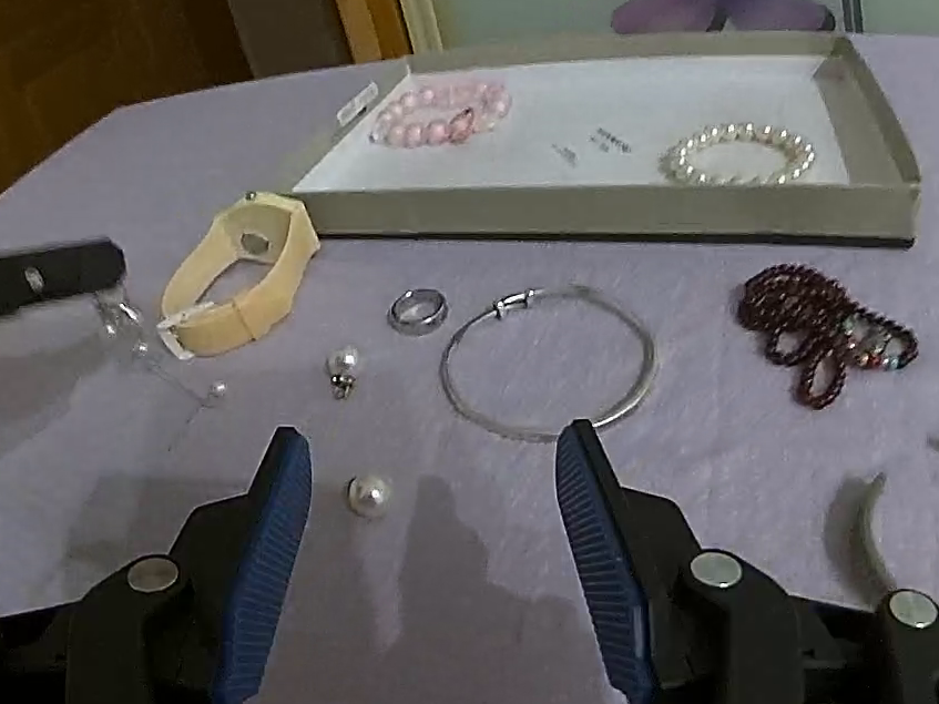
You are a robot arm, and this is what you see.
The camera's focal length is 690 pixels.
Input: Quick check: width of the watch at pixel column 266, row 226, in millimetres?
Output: roughly 81 millimetres
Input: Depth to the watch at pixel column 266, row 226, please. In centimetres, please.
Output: roughly 30.6 centimetres
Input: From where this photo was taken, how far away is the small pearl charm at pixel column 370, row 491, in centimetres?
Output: roughly 18.9 centimetres
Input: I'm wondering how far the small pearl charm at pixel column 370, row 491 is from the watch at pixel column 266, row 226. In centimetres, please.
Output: roughly 15.5 centimetres
